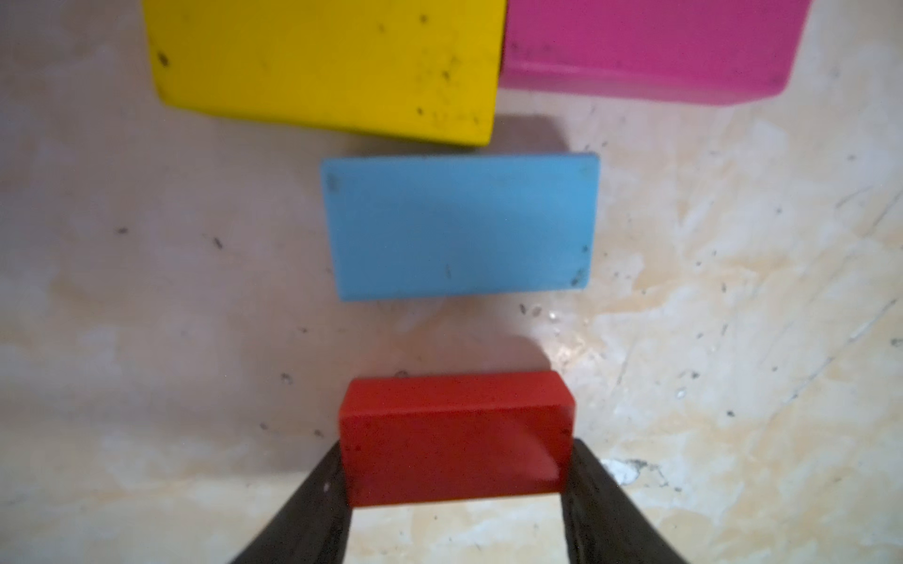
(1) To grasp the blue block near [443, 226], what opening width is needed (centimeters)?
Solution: The blue block near [443, 226]: about 2.8 cm.
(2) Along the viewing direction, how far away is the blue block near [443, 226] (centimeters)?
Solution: About 6.8 cm from the camera.
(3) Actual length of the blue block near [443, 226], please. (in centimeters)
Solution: around 5.7 cm
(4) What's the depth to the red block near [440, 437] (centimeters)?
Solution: About 8.1 cm.
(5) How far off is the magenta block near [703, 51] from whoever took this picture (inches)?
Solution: Around 2.4 in.
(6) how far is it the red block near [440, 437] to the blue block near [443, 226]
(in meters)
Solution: I get 0.050 m.
